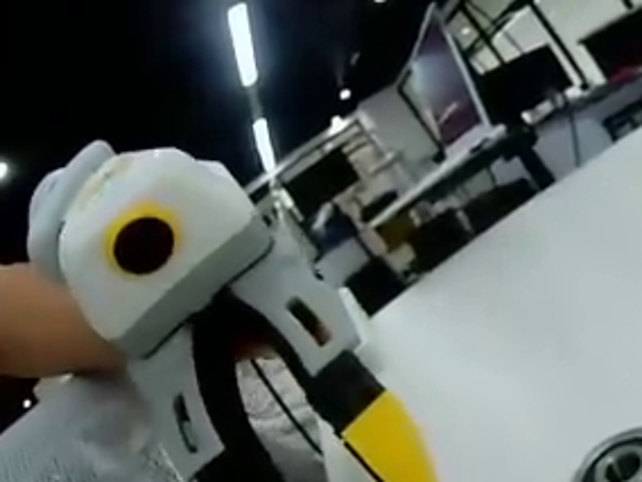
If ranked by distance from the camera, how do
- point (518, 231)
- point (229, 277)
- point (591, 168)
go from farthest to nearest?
1. point (591, 168)
2. point (518, 231)
3. point (229, 277)

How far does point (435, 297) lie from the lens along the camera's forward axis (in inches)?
19.66

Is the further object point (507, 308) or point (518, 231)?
point (518, 231)

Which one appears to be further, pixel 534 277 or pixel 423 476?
pixel 534 277

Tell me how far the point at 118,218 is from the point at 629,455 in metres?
0.187

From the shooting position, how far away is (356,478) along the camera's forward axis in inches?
10.44

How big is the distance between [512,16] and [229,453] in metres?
4.291

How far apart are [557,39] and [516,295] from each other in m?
3.751

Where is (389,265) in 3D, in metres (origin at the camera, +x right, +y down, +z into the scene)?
(0.503, 0.183, 3.485)

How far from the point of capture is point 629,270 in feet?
0.854

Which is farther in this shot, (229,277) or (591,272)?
(591,272)

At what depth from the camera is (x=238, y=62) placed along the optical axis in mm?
3304

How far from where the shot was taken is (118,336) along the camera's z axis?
0.164m

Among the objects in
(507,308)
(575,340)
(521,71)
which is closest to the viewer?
(575,340)

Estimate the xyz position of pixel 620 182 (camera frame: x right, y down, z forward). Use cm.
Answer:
(31.1, -7.8, 44.2)

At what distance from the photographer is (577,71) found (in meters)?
3.256

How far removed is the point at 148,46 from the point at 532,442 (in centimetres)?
309.9

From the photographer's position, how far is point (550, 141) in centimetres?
178.9

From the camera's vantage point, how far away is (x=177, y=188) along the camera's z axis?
16.3 centimetres

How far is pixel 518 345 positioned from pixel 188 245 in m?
0.214

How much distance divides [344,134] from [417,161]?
77.7 centimetres

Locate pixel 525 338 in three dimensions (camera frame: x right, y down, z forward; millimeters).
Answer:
(128, 60, 277)

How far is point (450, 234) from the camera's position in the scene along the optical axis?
3009 mm
